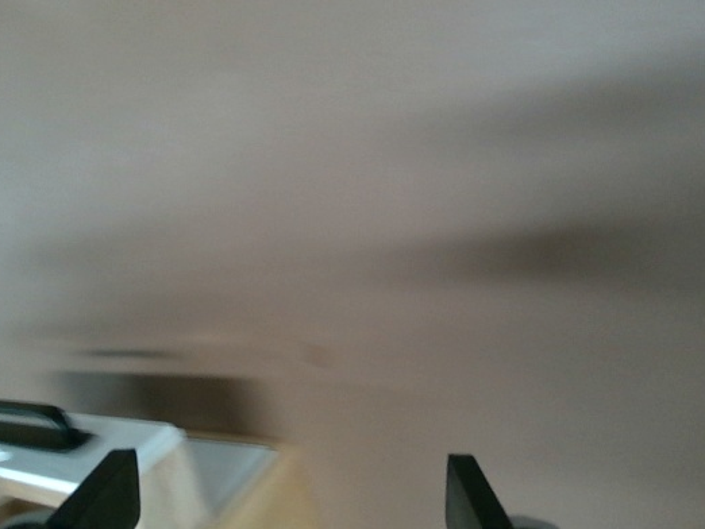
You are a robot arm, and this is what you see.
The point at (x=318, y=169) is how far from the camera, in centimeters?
Maybe 40.5cm.
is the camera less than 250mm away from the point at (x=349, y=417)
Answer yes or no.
no
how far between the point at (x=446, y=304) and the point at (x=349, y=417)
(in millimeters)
158mm
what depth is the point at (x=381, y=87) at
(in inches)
I'd say 14.3in.
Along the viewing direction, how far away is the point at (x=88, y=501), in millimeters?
About 117mm from the camera.
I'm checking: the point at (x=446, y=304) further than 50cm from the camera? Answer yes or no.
no
